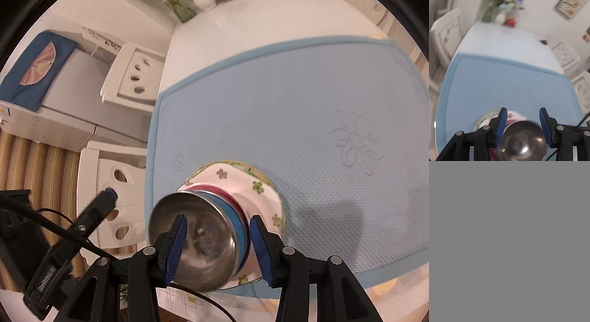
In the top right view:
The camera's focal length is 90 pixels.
Find the distance between the floral plate at x=512, y=116 and the camera. Round it. Answer in a sentence.
That's 0.28 m.
What depth would a depth sensor at the camera report for the point at x=450, y=135? Round it. Answer in a sentence.
Its depth is about 0.20 m.
Measured from the camera, is the point at x=528, y=71 farther than the light blue mat at x=501, y=83? Reply YES or NO.
YES
Can you tell how far the point at x=488, y=22 is from the camera? Round it. Tell me briefly.
Close to 0.74 m.
depth of the point at x=521, y=60
Round it. Tell me briefly.
About 0.53 m from the camera.
From this vantage point, how far off is the point at x=469, y=78? Round it. Answer in a sentence.
I'd say 0.34 m.
